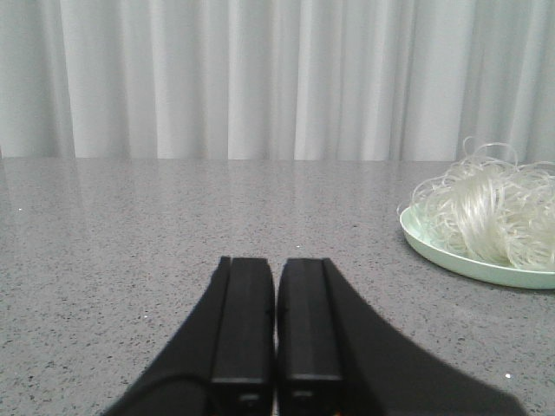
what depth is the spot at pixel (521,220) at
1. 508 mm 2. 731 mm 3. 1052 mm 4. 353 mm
4. 353 mm
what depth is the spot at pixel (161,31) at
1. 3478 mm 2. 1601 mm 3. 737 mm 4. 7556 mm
3. 737 mm
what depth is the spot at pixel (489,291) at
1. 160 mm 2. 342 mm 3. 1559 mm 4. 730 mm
2. 342 mm
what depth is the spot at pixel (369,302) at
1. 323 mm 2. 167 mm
1. 323 mm
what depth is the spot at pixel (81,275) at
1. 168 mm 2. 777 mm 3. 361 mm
3. 361 mm
